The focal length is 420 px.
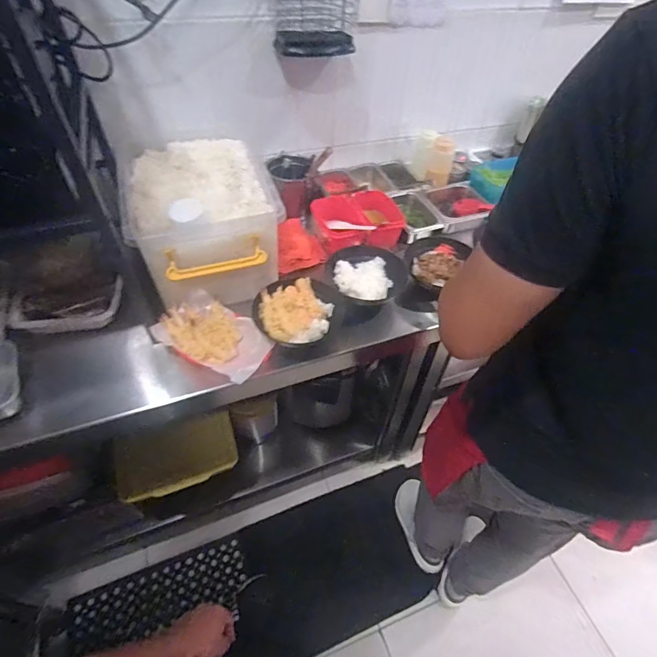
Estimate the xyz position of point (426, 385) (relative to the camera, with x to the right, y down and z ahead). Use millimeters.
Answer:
(272, 159, 1140)

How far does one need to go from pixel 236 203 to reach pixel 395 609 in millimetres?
1282

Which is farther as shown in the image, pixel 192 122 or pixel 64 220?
pixel 192 122

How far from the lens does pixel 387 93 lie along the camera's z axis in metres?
1.138

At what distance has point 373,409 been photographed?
1390 mm

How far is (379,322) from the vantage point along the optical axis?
3.170 feet

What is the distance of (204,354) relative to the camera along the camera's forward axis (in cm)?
82.3

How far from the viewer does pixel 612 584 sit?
1.293m

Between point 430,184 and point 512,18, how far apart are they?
445mm

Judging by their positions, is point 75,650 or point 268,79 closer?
point 268,79

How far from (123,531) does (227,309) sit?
0.781m

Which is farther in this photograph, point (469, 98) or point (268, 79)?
point (469, 98)

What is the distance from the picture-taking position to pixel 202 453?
118.6cm

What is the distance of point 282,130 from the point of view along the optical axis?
1.123m

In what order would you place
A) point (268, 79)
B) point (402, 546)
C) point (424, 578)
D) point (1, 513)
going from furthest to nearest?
1. point (402, 546)
2. point (424, 578)
3. point (268, 79)
4. point (1, 513)

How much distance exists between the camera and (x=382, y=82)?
43.78 inches

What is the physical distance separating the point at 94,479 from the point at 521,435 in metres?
0.980

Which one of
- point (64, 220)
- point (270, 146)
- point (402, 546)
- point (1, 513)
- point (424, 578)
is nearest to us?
point (64, 220)

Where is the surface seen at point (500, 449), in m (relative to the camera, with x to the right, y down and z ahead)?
(0.267, 0.188, 0.636)

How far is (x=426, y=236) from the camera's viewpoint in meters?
1.087

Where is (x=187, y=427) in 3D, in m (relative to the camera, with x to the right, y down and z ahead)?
(-0.383, 0.270, 1.147)

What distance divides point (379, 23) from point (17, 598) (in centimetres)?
162.8

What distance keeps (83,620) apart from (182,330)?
954 mm
